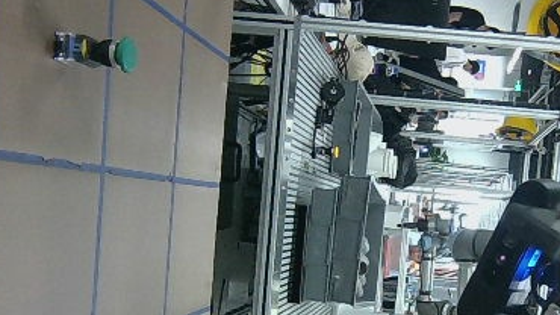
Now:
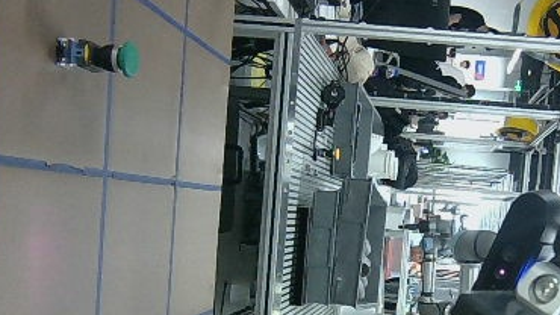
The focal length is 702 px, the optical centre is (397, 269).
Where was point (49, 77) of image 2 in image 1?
[46, 72]
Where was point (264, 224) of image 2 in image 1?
[262, 222]
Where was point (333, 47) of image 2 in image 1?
[333, 45]
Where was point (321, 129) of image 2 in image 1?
[320, 127]
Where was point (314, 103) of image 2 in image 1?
[313, 101]
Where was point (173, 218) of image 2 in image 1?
[171, 215]
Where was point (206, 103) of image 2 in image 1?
[205, 100]
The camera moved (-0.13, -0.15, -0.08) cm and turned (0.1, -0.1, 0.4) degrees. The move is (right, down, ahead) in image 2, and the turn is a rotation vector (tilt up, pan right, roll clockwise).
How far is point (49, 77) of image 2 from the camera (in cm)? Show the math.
Match in image 1: (46, 72)
Lens distortion: small
Without the rotation = (46, 72) rotated by (-0.1, 0.1, -0.4) degrees = (46, 76)
Parallax in x = 46 - 49 = -3 px, too small to triangulate
Depth: about 74.8 cm
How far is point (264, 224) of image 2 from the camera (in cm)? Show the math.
Match in image 1: (262, 222)
Lens distortion: small
Without the rotation = (262, 222) rotated by (-0.1, 0.1, -0.4) degrees = (263, 224)
Parallax in x = 263 - 264 = -1 px, too small to triangulate
Depth: about 189.7 cm
